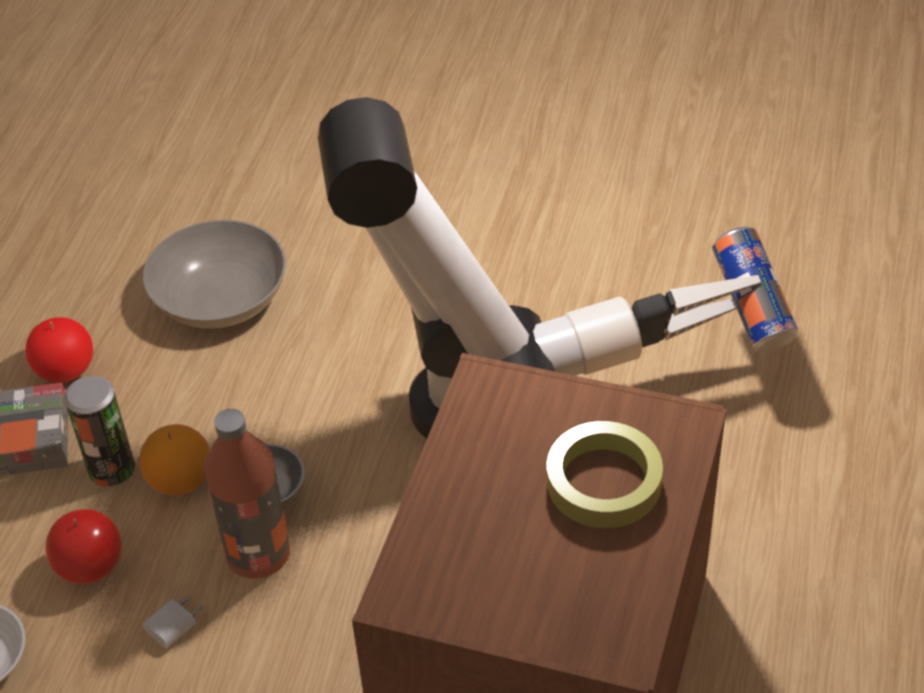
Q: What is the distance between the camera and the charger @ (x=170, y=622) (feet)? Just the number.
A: 5.6
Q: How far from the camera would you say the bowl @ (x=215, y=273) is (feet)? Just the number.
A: 6.8
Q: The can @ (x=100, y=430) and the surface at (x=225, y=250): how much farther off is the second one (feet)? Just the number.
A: 1.0
